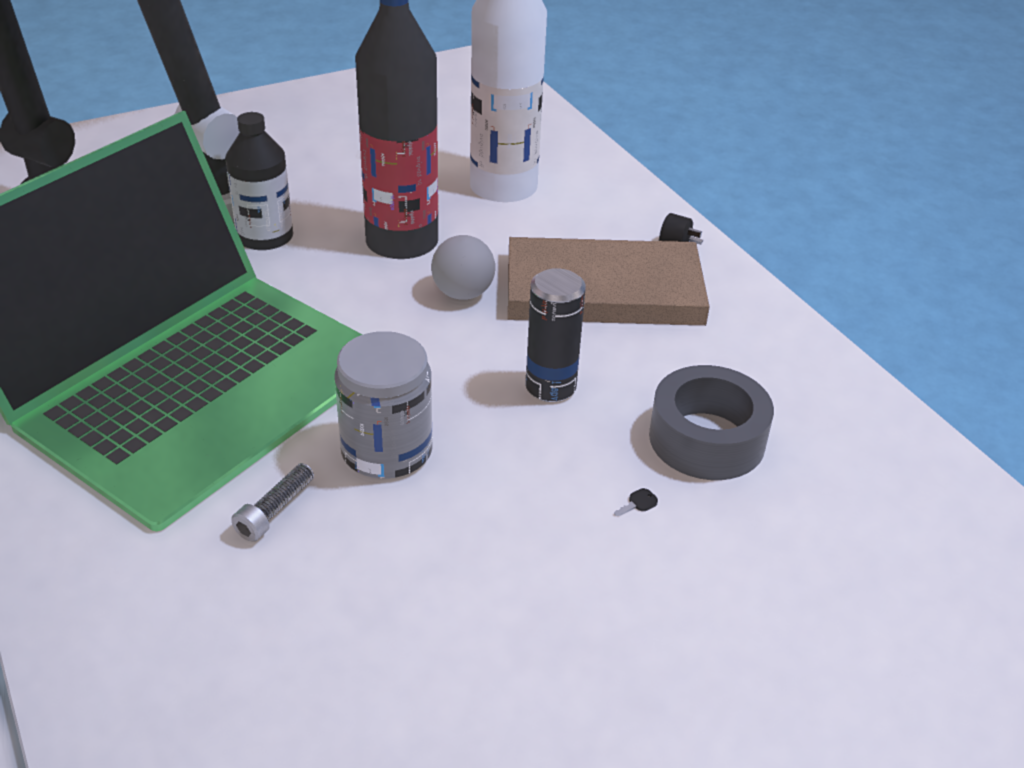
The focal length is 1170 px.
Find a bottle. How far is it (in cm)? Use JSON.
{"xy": [259, 186], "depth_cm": 132.5}
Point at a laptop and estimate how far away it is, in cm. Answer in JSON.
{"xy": [149, 328], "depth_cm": 122.4}
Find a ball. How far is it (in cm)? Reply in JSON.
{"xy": [463, 267], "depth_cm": 126.8}
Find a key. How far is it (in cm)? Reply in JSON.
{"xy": [639, 502], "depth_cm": 108.1}
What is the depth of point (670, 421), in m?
1.101
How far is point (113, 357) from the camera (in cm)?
119.7
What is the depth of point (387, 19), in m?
1.213
